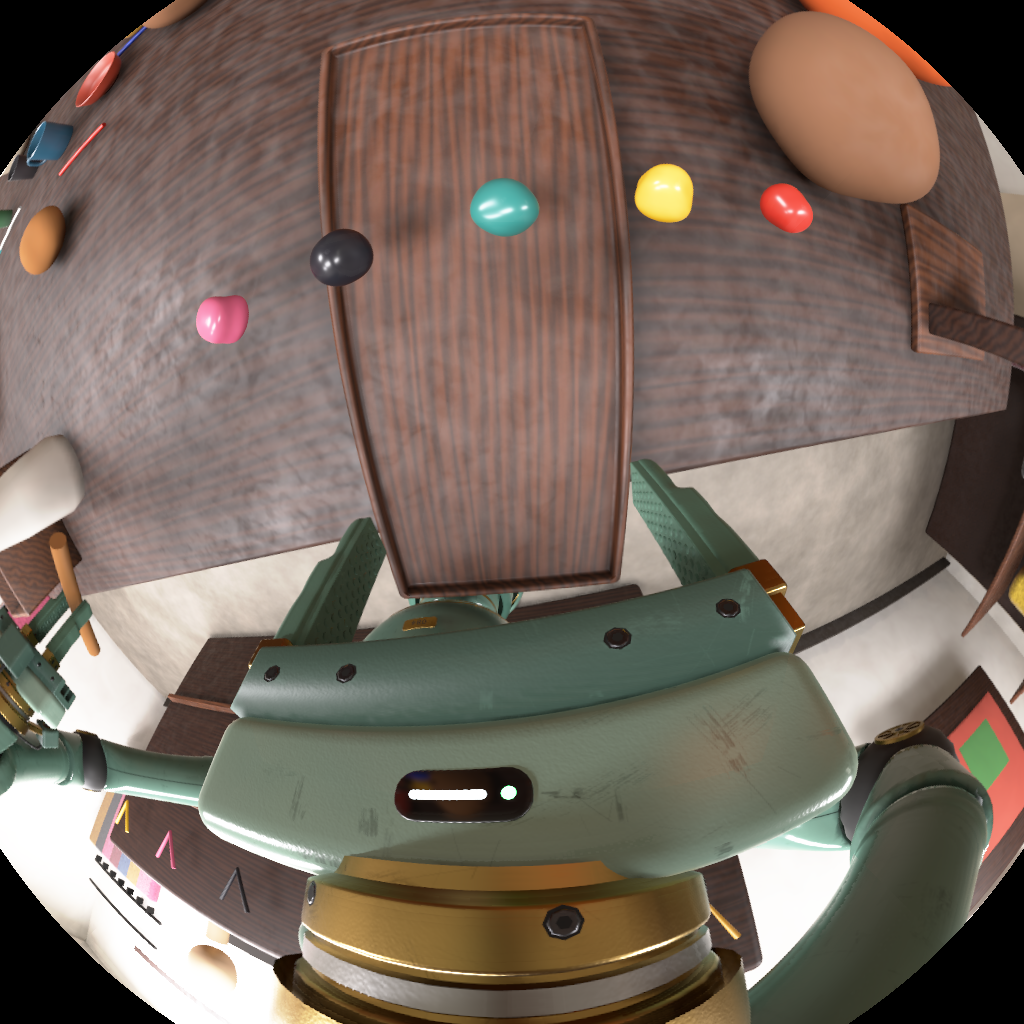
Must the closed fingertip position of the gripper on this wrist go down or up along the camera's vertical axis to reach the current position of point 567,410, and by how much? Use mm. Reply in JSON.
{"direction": "up", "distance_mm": 113}

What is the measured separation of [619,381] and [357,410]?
11.62 inches

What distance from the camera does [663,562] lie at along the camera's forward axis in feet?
5.085

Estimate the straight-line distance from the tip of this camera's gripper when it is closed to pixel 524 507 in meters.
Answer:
0.311

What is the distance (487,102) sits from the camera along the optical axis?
0.216m

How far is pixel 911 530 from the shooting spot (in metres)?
1.572

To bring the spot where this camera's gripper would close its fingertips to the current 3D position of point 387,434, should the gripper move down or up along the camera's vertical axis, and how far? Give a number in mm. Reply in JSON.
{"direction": "up", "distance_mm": 90}

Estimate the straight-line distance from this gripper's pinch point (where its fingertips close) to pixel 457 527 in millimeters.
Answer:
329

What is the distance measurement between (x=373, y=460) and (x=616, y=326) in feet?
1.049

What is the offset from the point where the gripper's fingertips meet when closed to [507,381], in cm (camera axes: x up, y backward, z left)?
(14.1, -23.2, 0.0)

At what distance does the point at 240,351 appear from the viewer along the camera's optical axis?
35.1 centimetres

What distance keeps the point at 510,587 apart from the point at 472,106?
61.1cm

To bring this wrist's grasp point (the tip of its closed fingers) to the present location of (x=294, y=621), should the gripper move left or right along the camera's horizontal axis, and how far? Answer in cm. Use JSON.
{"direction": "left", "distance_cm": 6.2}

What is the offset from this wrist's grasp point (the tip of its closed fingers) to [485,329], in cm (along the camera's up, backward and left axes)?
(19.1, -20.3, 2.3)

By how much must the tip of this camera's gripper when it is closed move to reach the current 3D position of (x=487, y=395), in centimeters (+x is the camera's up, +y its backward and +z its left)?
(12.7, -23.9, 2.2)

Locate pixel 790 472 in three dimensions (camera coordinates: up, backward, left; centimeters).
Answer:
(17.9, -133.8, -126.4)

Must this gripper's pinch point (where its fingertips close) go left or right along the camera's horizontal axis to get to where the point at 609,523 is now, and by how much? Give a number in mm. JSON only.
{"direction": "right", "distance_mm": 134}

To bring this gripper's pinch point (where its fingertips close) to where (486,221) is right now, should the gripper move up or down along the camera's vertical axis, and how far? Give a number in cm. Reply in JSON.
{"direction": "up", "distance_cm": 20.2}

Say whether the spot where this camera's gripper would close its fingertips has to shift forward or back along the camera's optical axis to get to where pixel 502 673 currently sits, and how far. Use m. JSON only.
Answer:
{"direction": "back", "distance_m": 0.096}

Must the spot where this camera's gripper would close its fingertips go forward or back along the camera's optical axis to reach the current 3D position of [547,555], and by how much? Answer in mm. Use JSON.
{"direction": "forward", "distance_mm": 348}
